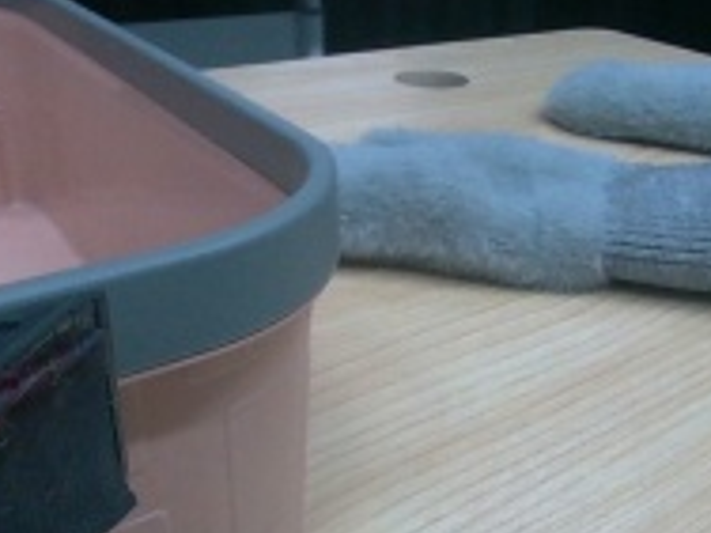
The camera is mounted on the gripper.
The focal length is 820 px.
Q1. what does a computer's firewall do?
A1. it filters network traffic to help block unwanted connections.

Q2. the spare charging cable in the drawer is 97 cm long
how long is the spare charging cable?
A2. 97 cm long

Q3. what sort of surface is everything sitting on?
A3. a light wood-look table

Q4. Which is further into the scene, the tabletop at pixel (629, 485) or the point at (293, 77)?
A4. point at (293, 77)

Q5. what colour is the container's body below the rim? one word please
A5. pink

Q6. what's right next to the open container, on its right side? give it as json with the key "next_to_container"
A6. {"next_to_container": "a fuzzy grey-blue item with a ribbed part"}

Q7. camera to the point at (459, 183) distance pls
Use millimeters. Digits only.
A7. 303

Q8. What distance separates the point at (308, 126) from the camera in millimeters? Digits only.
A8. 460

